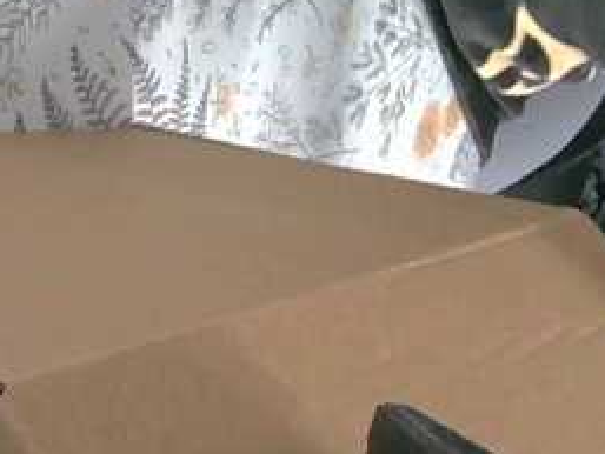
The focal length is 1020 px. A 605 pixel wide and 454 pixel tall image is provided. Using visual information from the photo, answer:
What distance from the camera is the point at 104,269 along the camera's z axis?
18.4cm

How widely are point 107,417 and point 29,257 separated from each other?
0.066 m

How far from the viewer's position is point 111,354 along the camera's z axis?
136 mm

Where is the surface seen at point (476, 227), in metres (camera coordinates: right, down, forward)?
(0.045, 0.000, 0.286)

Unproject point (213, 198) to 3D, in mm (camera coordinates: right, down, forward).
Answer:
(-25, -7, 274)

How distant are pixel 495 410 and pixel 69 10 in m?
0.241

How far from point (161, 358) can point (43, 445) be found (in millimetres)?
30

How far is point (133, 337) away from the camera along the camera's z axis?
14.4 centimetres

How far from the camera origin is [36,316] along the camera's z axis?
0.149 metres

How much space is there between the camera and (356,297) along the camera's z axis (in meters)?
0.197

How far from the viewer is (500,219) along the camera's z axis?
0.303 metres

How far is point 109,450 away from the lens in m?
0.123

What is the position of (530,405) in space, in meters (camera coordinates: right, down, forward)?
(0.046, 0.038, 0.223)

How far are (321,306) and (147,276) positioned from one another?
0.104ft

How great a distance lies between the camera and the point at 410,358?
196mm

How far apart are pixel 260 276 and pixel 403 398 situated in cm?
3.5

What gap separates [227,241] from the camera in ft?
0.736

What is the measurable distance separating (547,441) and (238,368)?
0.289 ft
